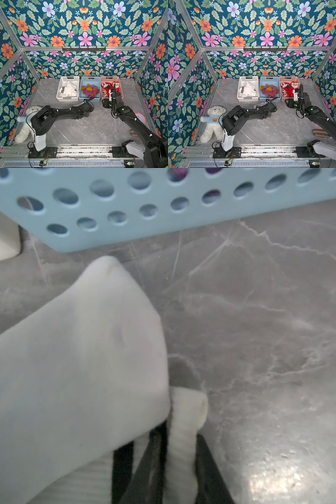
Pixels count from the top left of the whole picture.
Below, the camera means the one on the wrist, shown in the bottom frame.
Question: What is the depth value of the spot at pixel (267, 367)? [cm] Leave out the unit.
Answer: 9.6

Question: Tell me the distance between the blue basket located at (181, 218) and the spot at pixel (165, 495). [cm] Leave out the unit.
Answer: 11.4

Question: Estimate depth: the spot at pixel (32, 299). [cm] Leave out the unit.
Answer: 11.4

Question: Could you check if the blue basket located at (181, 218) is closer to the camera than 5 cm?
Answer: No.

Question: Need depth of the spot at pixel (246, 483) from the camera. [cm] Leave out the unit.
Answer: 9.2

Question: Measure how far the spot at pixel (267, 367) and the spot at pixel (150, 434) are from each other. [cm] Leave out the unit.
Answer: 6.6

